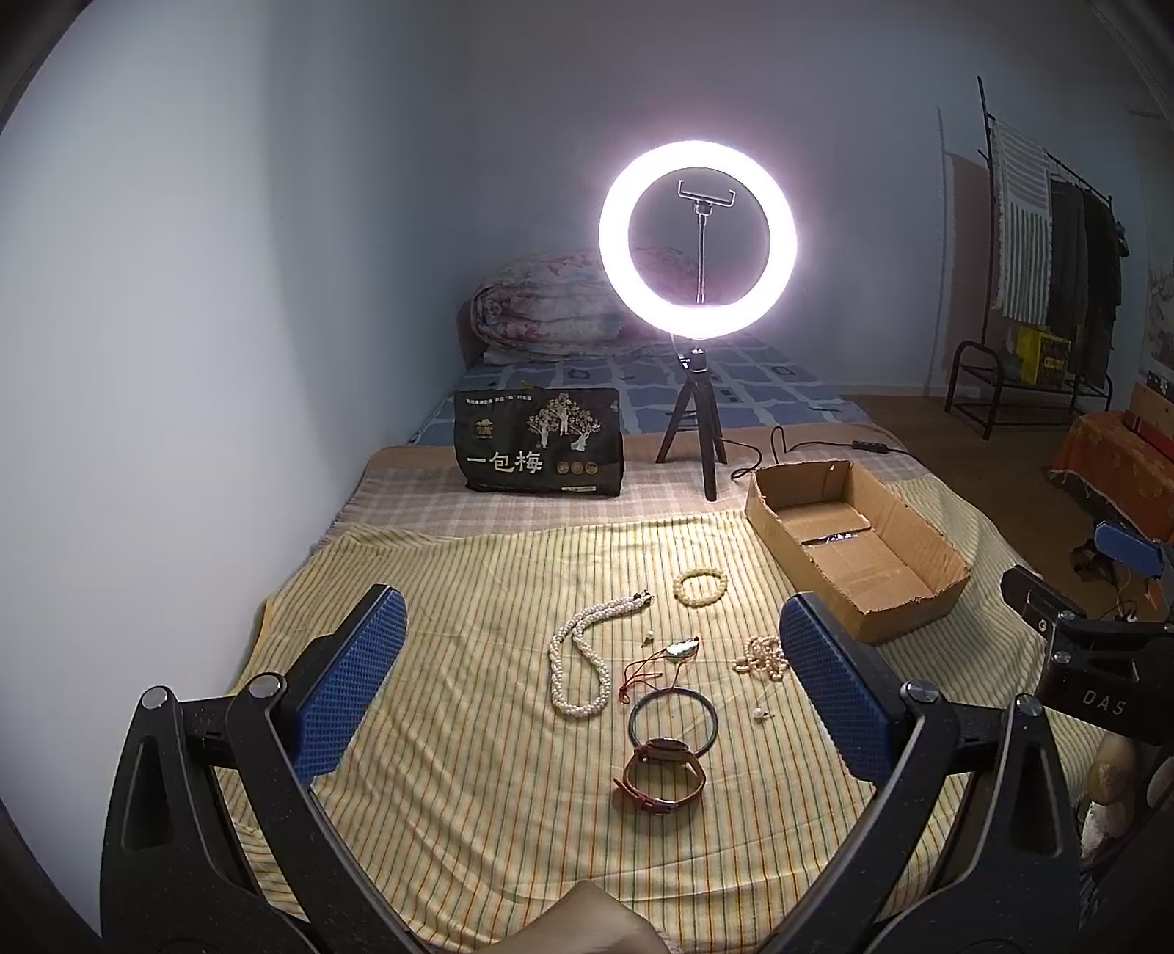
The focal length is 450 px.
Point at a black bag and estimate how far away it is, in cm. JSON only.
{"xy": [519, 439], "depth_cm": 62.2}
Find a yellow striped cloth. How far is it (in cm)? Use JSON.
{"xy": [475, 803], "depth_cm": 26.0}
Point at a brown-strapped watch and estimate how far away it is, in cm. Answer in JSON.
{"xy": [658, 750], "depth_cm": 27.8}
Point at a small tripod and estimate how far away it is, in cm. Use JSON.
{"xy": [698, 382], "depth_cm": 60.3}
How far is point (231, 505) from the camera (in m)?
0.378
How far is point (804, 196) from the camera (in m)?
1.510
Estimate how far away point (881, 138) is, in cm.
132.8
